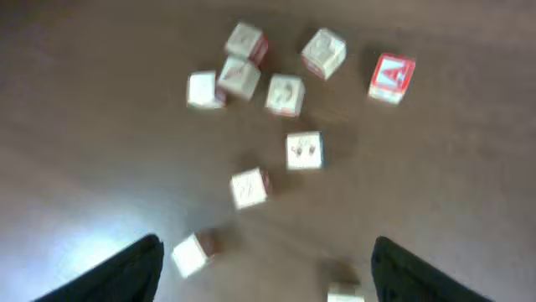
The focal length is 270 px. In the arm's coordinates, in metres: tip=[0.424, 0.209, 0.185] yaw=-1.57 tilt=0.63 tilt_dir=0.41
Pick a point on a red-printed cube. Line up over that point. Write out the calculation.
Red-printed cube: at (392, 77)
Spot straight below the gripper: (318, 210)
Gap right in the picture ≈ 0.071 m
Gap up in the picture ≈ 0.121 m
Picture right, in the arm's axes = (cos(yaw), sin(yaw)) = (cos(-1.57), sin(-1.57)) = (0.001, -1.000)
Picture up, in the arm's axes = (-sin(yaw), cos(yaw)) = (1.000, 0.001)
Move = gap right · picture right + gap up · picture up = 0.071 · (0.001, -1.000) + 0.121 · (1.000, 0.001) = (0.121, -0.071) m
Goal = tip + move = (0.424, 0.209) + (0.121, -0.071) = (0.545, 0.138) m
Length of the move = √(0.121² + (-0.071)²) = 0.140 m
Lined up already (within 0.02 m)? 0.140 ≥ 0.02, so no
